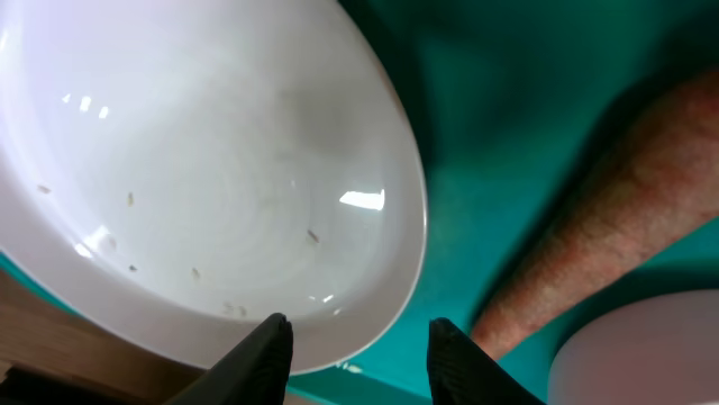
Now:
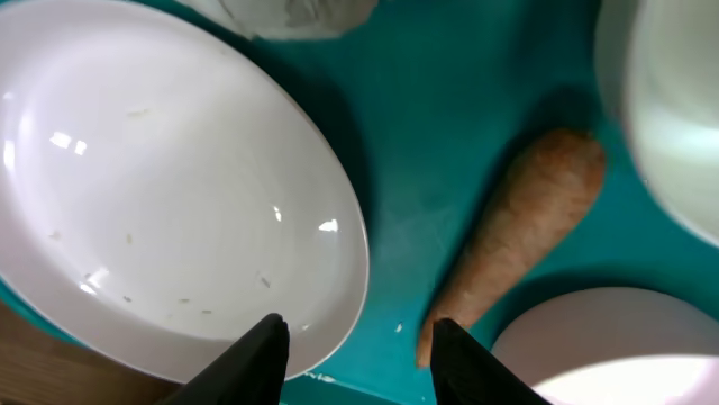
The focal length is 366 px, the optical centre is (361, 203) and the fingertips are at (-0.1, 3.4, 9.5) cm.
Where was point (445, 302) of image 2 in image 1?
[513, 295]
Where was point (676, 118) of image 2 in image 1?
out of view
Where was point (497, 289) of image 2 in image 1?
[593, 285]
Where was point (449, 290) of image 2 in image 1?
[521, 283]
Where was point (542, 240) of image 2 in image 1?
[677, 225]
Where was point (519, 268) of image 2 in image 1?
[631, 260]
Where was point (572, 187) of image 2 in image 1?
out of view
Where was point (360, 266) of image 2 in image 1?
[412, 245]
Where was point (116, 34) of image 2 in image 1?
out of view
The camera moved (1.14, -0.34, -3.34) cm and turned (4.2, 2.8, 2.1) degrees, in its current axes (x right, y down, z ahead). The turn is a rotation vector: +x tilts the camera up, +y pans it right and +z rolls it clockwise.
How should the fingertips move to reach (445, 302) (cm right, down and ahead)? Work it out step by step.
Same point in image 1: (513, 295)
Lens distortion: small
With the camera's turn undone = (513, 295) rotated by (-4.2, -2.8, -2.1) degrees = (499, 317)
Shift in x = 499 - 445 = 54 px
Pixels from centre = 499 - 361 = 138 px
Depth = (focal length * move right - pixels from centre * move ahead) / shift = (366 * 1.14 - 138 * (-3.34)) / 54 = (417.24 - (-460.92)) / 54 = 878.16 / 54 = 16.3 cm
Right of the camera = (x - centre x) * depth / focal length = (445 - 361) * 16.3 / 366 = 3.7 cm
Down from the camera = (y - centre y) * depth / focal length = (302 - 203) * 16.3 / 366 = 4.4 cm
From the fingertips = (right, down, depth) - fingertips = (3.7, 4.4, 16.3) - (-0.1, 3.4, 9.5) = (3.8, 1.0, 6.8) cm
Would closing now pinch that exact spot? no
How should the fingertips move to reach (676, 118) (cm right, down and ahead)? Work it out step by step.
Same point in image 1: out of view, so can't triangulate
Depth by eye ≈ 12.2 cm
Right of the camera ≈ 10.7 cm
Down from the camera ≈ -2.9 cm
From the fingertips = (right, down, depth) - fingertips = (10.7, -2.9, 12.2) - (-0.1, 3.4, 9.5) = (10.8, -6.3, 2.7) cm
Would closing now pinch that exact spot? no
